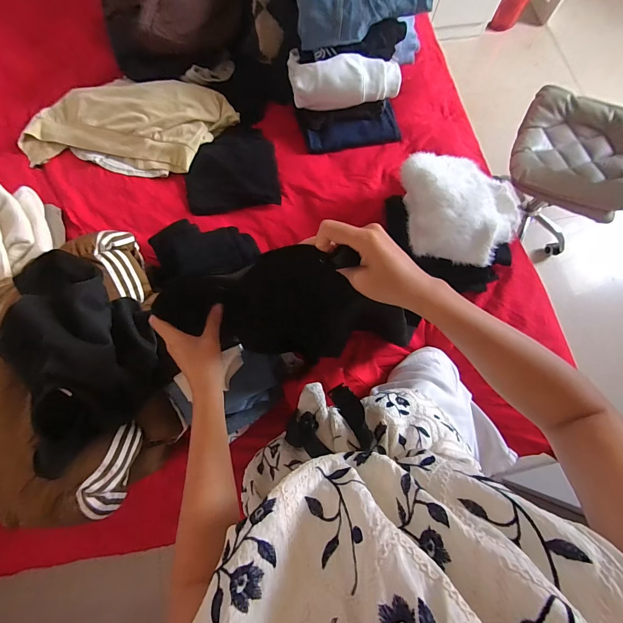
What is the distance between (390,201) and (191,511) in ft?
2.76

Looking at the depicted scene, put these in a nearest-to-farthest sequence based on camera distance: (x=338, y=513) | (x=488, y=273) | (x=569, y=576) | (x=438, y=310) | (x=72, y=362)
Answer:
1. (x=569, y=576)
2. (x=338, y=513)
3. (x=438, y=310)
4. (x=72, y=362)
5. (x=488, y=273)

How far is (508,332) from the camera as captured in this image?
30.3 centimetres

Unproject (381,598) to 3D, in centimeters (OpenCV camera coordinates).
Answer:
(3.4, 14.0, 15.9)

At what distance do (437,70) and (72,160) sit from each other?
3.854 ft

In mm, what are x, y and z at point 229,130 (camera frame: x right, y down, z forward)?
(-244, -540, 970)

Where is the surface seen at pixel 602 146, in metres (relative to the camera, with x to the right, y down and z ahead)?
(1.017, -0.577, 1.134)

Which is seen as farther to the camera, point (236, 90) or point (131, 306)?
point (236, 90)

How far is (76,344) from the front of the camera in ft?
1.53

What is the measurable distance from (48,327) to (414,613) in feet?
1.81

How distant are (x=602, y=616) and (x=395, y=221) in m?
0.82

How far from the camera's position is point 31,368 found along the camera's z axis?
484 millimetres

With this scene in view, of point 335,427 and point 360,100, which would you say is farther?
point 360,100

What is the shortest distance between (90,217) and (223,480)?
0.82m

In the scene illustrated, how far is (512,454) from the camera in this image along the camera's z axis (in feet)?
2.50

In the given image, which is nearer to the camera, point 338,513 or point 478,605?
point 478,605

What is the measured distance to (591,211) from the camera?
1.10 meters

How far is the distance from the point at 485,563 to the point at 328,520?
0.10 m

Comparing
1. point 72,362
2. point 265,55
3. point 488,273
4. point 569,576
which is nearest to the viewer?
point 569,576

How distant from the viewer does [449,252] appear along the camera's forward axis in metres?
0.80

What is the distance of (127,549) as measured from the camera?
2.392 ft

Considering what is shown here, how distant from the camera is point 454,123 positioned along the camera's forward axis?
41.18 inches

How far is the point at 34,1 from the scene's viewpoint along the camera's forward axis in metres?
1.05
